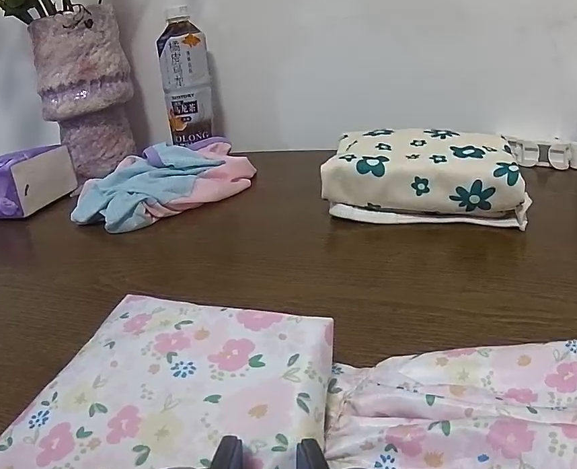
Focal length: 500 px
farther one between point (69, 225) and point (352, 98): point (352, 98)
measured depth of point (402, 266): 34.2 cm
d(point (231, 2), point (186, 402)): 59.5 cm
point (231, 2) depth: 62.3 cm
